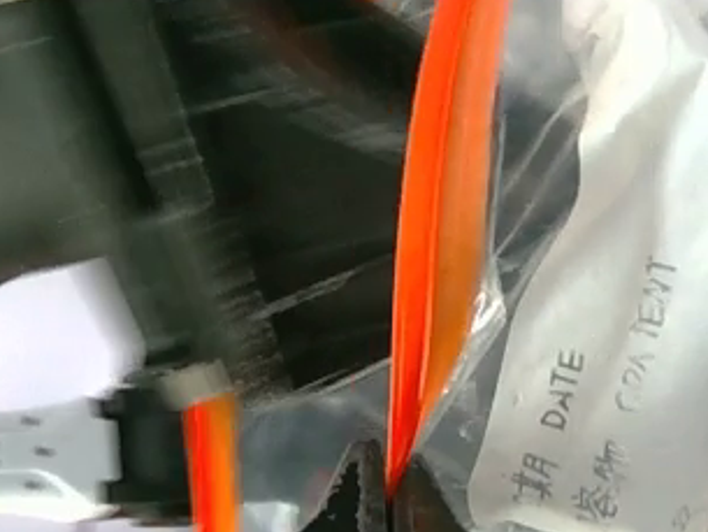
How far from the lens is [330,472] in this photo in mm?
584

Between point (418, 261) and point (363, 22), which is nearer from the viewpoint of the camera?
point (418, 261)

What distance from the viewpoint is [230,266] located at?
17.3 cm

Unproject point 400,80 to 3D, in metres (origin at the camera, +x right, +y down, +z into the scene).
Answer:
(0.010, -0.037, 0.189)

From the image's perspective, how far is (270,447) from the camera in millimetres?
578

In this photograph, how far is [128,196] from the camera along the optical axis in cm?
16.4

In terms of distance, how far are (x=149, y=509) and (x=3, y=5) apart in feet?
1.348

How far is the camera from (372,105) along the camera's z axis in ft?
0.542

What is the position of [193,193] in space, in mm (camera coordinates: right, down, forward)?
(-28, -12, 165)

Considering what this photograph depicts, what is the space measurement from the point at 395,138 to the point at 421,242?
37mm

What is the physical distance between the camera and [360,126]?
0.164 metres

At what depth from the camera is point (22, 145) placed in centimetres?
16.6

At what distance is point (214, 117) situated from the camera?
0.528 ft

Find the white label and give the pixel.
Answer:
[651,314]

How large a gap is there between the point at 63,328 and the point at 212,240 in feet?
2.336

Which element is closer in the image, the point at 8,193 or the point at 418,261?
the point at 418,261

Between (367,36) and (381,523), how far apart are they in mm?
111
